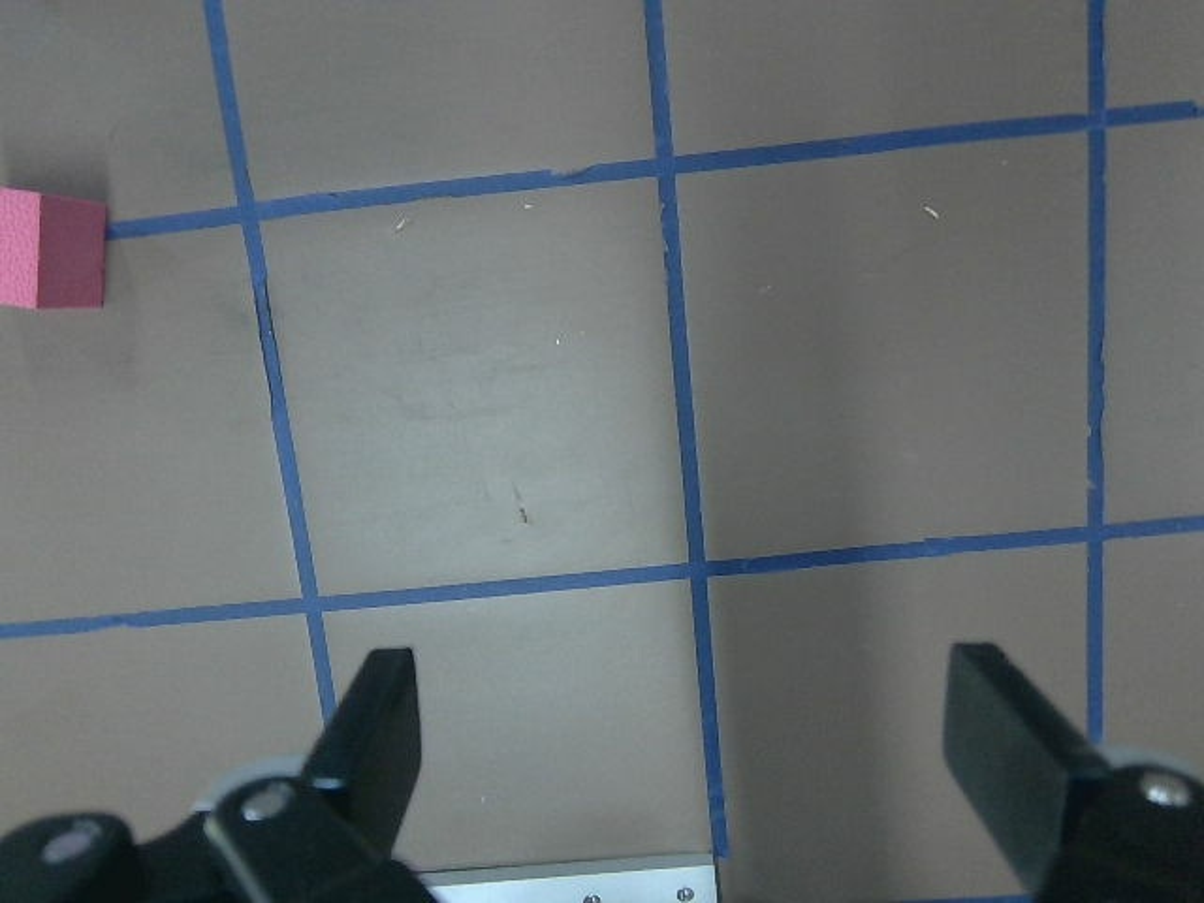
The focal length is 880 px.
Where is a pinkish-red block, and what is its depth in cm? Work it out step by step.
Pixel: (51, 236)
Opposite edges: (53, 196), (53, 307)
Size in pixels = 307 - 196 = 111 px
Actual size ≈ 5.8 cm
Depth = focal length × actual size / size in pixels = 880 × 5.8 / 111 = 46.0 cm
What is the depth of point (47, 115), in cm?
49.7
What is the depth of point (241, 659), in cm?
55.9
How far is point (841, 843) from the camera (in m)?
0.58
